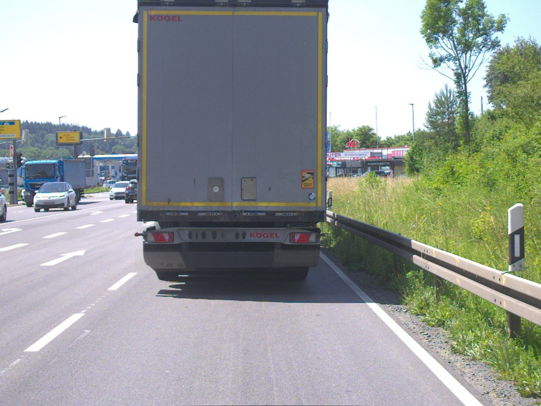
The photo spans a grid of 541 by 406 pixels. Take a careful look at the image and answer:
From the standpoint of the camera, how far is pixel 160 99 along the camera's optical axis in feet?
49.6

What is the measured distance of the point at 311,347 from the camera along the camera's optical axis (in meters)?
10.9

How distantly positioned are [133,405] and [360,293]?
27.7 ft

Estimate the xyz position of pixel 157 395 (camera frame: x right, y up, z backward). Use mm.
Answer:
(-818, -1385, -8387)

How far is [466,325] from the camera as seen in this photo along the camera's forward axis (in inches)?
449

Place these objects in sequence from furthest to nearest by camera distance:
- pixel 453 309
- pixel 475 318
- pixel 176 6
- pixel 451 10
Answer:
pixel 451 10 → pixel 176 6 → pixel 453 309 → pixel 475 318

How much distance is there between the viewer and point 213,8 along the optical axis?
15.1 meters

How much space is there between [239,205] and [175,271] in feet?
3.96

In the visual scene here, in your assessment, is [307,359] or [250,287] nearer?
[307,359]

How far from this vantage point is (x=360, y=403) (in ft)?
26.5

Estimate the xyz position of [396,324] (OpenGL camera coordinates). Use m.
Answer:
(1.38, -1.32, -12.69)

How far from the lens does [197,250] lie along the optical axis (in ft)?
51.6

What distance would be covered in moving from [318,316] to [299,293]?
225 centimetres

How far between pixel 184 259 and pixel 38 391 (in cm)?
688

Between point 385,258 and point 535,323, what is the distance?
11.7 metres

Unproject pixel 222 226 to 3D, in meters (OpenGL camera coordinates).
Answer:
(-0.77, -0.38, -18.70)

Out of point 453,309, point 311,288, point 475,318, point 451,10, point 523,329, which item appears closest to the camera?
point 523,329

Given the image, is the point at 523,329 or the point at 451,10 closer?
the point at 523,329

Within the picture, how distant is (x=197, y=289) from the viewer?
639 inches

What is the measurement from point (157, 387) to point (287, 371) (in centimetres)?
134

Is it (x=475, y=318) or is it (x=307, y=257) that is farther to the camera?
(x=307, y=257)

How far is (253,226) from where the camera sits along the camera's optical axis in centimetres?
1863

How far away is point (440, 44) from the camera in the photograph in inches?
1877
